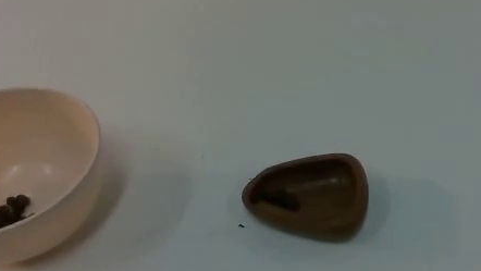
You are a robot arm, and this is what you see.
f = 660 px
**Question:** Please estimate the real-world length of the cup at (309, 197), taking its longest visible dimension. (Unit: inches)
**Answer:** 3.7 in

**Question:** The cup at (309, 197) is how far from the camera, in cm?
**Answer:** 50.1 cm

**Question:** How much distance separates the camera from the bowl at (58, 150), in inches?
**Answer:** 21.2 in

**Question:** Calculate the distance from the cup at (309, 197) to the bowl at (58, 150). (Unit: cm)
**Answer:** 21.1 cm

